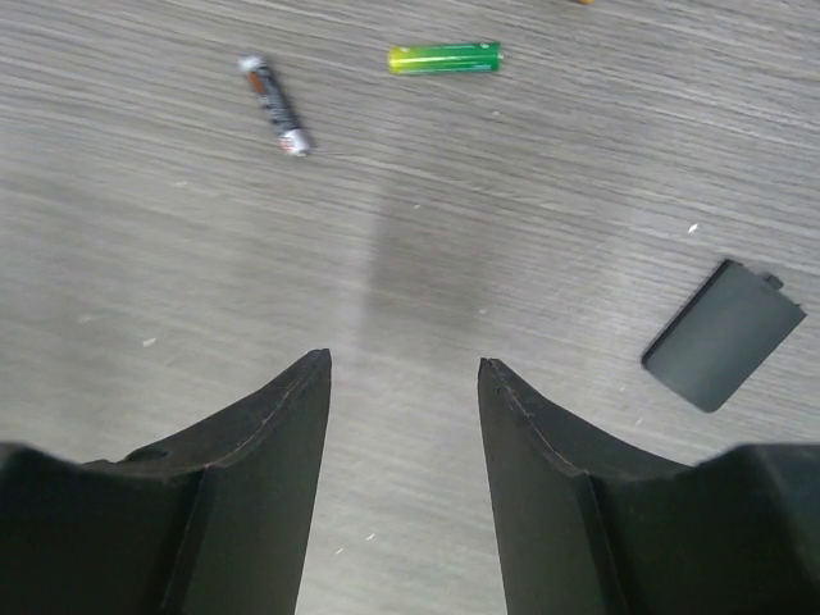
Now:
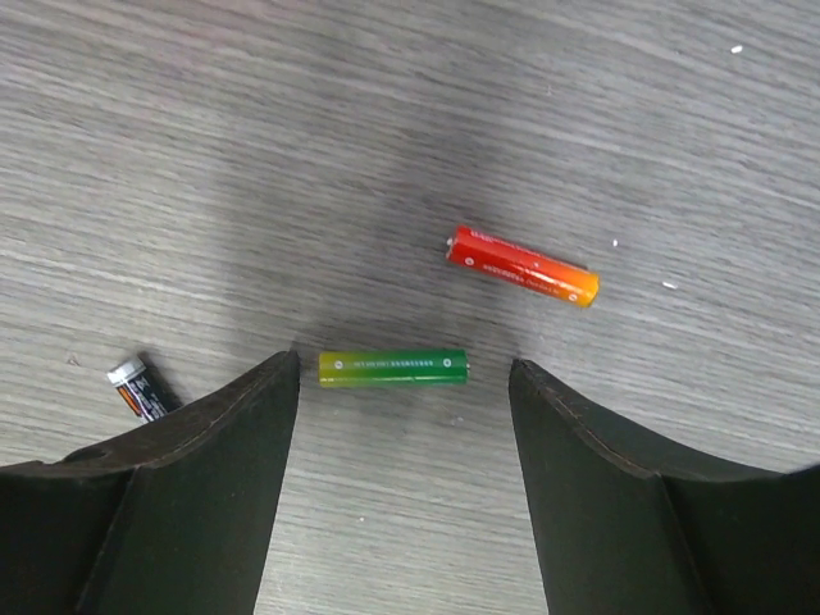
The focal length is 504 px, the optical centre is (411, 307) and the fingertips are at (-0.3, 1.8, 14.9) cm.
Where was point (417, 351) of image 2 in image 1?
[463, 43]
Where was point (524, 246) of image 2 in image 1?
out of view
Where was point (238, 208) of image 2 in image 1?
out of view
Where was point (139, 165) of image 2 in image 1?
out of view
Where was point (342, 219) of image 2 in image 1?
out of view
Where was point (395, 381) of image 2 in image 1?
[446, 60]
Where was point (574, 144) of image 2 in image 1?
out of view
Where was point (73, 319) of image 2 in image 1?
[217, 34]
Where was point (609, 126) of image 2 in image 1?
out of view
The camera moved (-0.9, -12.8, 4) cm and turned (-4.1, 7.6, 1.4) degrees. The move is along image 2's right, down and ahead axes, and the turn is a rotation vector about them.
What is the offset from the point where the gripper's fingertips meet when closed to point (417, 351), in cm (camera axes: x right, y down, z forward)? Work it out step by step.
Match in image 1: (463, 43)
Lens distortion: small
Without the rotation = (463, 43) rotated by (4.1, -7.6, -1.4) degrees = (390, -4)
Shift in y = -4 − 351 = -355 px
Pixels from centre = -4 − 307 = -311 px
Depth = (focal length × move down − pixels from centre × move ahead) / shift = (504 × (-12.8) − (-311) × 4) / (-355) = (-6451.2 − (-1244)) / (-355) = -5207.2 / (-355) = 14.7 cm
Right of the camera = (x − centre x) × depth / focal length = (417 − 411) × 14.7 / 504 = 0.2 cm
Down from the camera = (y − centre y) × depth / focal length = (351 − 307) × 14.7 / 504 = 1.3 cm
From the fingertips = (right, down, depth) − fingertips = (0.2, 1.3, 14.7) − (-0.3, 1.8, 14.9) = (0.5, -0.5, -0.2) cm
If I closed now, would that point be between the fingertips? yes
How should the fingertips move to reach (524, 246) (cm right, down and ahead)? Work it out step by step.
Match in image 1: out of view, so can't triangulate
Depth by eye ≈ 14.3 cm
Right of the camera = (x − centre x) × depth / focal length = (524 − 411) × 14.3 / 504 = 3.2 cm
Down from the camera = (y − centre y) × depth / focal length = (246 − 307) × 14.3 / 504 = -1.7 cm
From the fingertips = (right, down, depth) − fingertips = (3.2, -1.7, 14.3) − (-0.3, 1.8, 14.9) = (3.5, -3.5, -0.6) cm
If I closed now, would that point be between the fingertips? no
